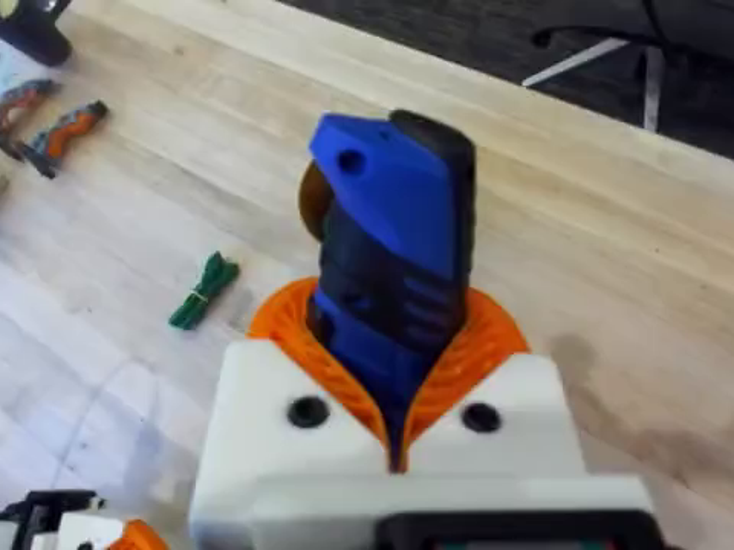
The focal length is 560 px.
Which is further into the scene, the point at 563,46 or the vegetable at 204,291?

The more distant is the point at 563,46.

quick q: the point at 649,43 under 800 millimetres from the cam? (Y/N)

N

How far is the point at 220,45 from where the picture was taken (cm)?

Maybe 77.8 centimetres.

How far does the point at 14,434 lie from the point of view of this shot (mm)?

Its depth is about 677 millimetres.

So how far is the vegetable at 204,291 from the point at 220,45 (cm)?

About 36.3 centimetres apart.

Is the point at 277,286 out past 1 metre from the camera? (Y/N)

N

